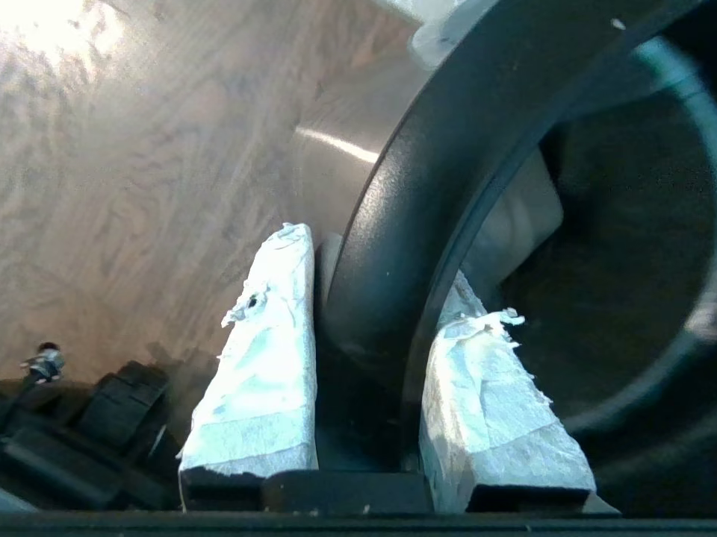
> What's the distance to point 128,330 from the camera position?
approximately 22.4 inches
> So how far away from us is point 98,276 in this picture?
approximately 21.8 inches
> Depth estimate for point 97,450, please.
approximately 16.0 inches
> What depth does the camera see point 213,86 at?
approximately 19.8 inches
